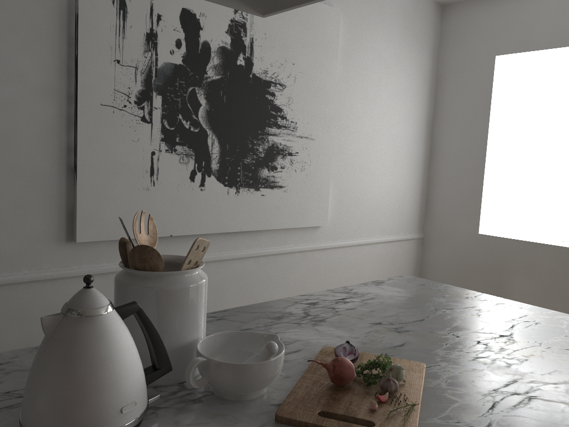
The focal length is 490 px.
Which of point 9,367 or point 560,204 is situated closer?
point 9,367

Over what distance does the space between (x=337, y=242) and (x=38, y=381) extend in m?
2.68

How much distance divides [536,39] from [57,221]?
310cm

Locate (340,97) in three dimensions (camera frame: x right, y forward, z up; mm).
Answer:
(358, 3124, 738)

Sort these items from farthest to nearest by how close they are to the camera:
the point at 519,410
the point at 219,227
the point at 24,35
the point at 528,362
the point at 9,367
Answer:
the point at 219,227 → the point at 24,35 → the point at 528,362 → the point at 9,367 → the point at 519,410

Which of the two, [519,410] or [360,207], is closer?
[519,410]

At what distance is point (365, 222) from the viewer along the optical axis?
11.3 feet

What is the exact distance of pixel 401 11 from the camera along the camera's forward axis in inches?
135

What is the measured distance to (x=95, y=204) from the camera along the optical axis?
84.0 inches

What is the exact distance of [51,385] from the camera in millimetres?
656

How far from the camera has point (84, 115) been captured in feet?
6.76

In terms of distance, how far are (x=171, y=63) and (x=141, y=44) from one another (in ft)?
0.53

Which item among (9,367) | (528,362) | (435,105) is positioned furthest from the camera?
(435,105)

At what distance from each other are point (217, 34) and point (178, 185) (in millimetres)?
776

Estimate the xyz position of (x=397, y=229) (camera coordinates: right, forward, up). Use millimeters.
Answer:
(847, 3691, -119)

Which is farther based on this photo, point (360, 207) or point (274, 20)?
point (360, 207)

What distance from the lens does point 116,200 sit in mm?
2193

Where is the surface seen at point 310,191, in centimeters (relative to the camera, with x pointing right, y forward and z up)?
(16, 299, 13)

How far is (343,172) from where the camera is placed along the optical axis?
10.6 ft

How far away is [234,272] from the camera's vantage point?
2727mm

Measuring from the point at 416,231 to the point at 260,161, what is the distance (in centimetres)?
169

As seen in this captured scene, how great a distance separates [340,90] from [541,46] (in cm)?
137

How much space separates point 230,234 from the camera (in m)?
2.68
